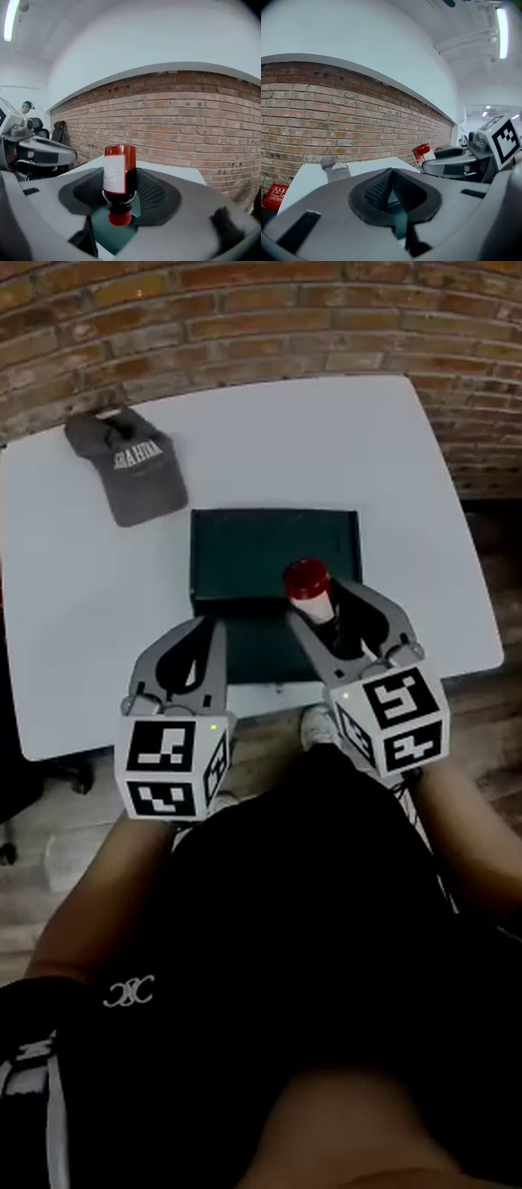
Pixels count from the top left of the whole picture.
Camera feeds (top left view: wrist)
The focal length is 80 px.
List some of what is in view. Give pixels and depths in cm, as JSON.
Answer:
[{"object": "bottle", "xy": [118, 179], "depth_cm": 8.1}]

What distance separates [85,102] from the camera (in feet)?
2.784

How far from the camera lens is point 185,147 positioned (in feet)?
1.626

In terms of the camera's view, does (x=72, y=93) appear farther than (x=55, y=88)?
No

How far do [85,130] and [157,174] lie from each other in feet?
3.340

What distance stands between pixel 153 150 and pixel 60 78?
181.8cm

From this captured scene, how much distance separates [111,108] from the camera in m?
0.705

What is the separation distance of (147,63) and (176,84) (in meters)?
0.247

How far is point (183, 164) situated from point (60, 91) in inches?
72.01

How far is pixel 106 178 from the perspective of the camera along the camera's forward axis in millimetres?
85

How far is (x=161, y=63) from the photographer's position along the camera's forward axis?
379 mm

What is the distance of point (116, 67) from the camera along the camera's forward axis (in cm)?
49.1

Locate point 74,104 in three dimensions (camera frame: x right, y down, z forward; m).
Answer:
(-0.825, -0.394, 0.960)

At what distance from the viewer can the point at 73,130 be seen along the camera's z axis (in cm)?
102.4

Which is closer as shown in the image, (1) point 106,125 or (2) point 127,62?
(2) point 127,62

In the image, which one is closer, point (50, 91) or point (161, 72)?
point (161, 72)

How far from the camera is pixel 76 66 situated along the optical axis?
69.8 centimetres

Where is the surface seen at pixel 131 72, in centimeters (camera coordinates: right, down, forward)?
(1.7, -41.9, 49.4)
